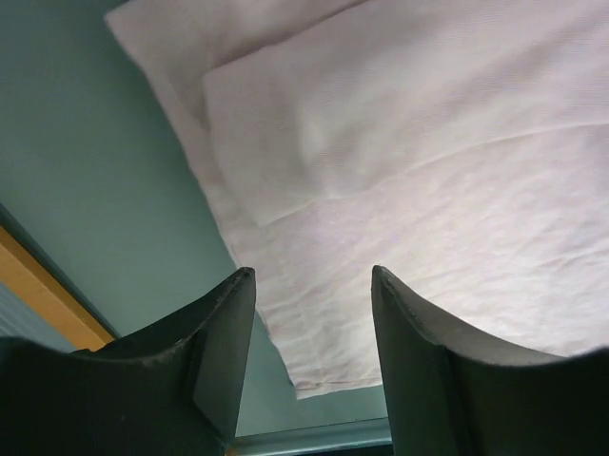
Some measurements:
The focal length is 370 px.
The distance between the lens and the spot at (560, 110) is 15.1 centimetres.
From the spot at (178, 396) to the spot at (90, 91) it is 14.8 centimetres.
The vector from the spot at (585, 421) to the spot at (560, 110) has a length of 15.3 centimetres.
